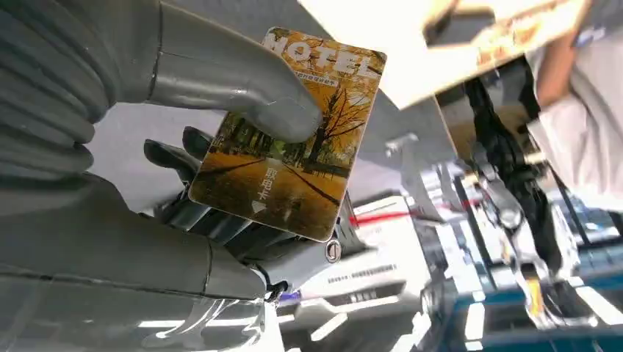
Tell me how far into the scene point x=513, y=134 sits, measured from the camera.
1828 mm.
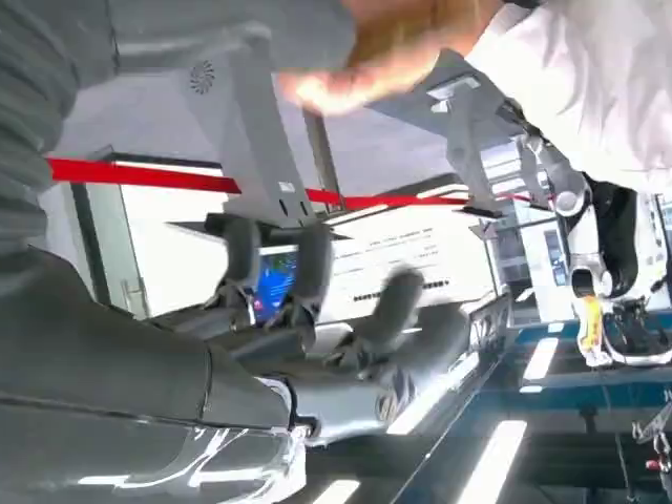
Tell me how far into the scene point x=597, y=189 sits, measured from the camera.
1519 mm.
